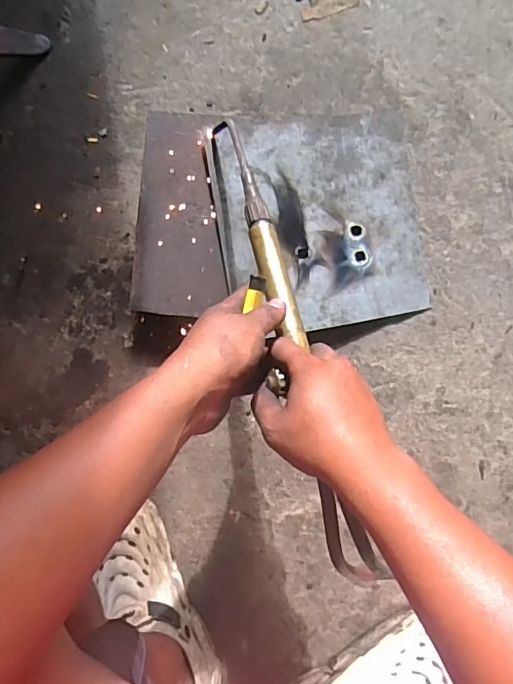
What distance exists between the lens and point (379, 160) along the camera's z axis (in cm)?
67.6

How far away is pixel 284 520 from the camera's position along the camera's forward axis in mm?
687

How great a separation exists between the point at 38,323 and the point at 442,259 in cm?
55.6

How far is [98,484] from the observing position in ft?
0.99

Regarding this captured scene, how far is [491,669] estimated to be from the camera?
12.13 inches

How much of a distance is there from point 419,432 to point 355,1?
1.953 feet

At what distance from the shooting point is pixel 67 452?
310 millimetres

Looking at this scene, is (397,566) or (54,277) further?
(54,277)

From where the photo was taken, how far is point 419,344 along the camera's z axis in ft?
2.26

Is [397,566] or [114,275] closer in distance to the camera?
[397,566]

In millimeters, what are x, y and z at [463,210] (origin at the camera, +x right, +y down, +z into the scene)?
(281, -178, 689)

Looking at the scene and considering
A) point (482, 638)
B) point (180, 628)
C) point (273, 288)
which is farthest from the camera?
point (180, 628)

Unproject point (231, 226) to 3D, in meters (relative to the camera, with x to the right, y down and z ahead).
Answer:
(-0.032, -0.146, 0.641)

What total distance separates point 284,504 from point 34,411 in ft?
1.18

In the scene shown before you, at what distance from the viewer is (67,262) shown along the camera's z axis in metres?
0.70

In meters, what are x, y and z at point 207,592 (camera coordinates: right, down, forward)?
(-0.066, 0.338, 0.685)

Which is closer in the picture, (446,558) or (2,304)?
(446,558)

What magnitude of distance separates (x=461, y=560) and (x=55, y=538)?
256 millimetres

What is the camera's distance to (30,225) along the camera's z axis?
0.70m

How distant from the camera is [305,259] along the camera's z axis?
2.166 feet

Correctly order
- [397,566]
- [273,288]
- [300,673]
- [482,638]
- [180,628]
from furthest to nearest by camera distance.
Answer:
1. [300,673]
2. [180,628]
3. [273,288]
4. [397,566]
5. [482,638]

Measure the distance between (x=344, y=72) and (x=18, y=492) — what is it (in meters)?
0.66

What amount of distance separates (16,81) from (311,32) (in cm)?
41.4
